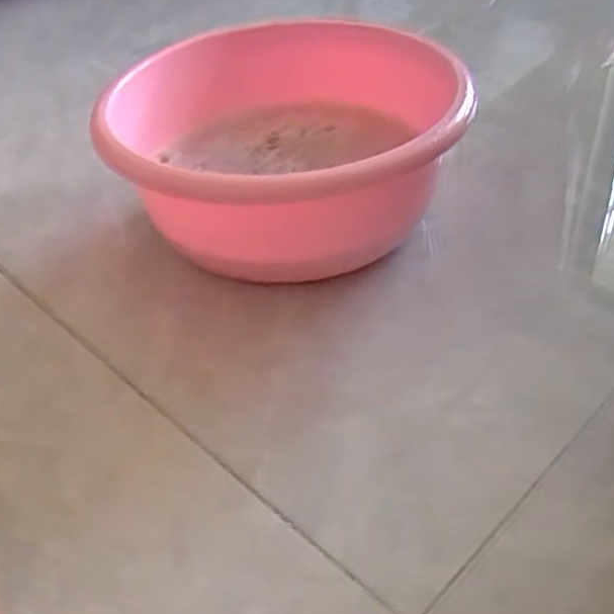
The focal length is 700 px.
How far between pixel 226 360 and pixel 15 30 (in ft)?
3.23

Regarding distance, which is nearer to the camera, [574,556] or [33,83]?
[574,556]

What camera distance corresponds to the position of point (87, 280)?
0.67m

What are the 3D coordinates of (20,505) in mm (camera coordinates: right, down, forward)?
(-196, 136, 476)

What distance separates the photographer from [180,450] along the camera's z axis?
507 mm

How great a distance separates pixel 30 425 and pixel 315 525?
0.24 meters

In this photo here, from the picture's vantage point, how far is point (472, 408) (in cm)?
51.2

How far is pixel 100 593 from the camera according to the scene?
42.8cm

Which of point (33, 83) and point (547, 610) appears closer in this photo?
point (547, 610)

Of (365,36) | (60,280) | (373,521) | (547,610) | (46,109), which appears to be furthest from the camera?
(46,109)

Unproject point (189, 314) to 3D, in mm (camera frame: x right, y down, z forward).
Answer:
(-104, 6, 615)

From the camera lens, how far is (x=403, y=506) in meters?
0.46

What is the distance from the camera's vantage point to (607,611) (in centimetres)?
39.9

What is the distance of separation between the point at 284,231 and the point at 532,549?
0.930 feet

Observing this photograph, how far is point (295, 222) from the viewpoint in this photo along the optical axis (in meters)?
0.53

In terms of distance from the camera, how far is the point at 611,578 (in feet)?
1.35

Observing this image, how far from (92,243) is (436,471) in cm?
43.0

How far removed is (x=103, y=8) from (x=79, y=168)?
0.57 m

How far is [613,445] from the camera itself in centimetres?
48.2

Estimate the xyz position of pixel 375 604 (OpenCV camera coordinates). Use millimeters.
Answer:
(41, 176, 412)

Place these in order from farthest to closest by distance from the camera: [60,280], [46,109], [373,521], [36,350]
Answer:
[46,109] > [60,280] > [36,350] > [373,521]

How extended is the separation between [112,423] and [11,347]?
0.14 metres

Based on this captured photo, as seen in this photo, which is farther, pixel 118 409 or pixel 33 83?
pixel 33 83
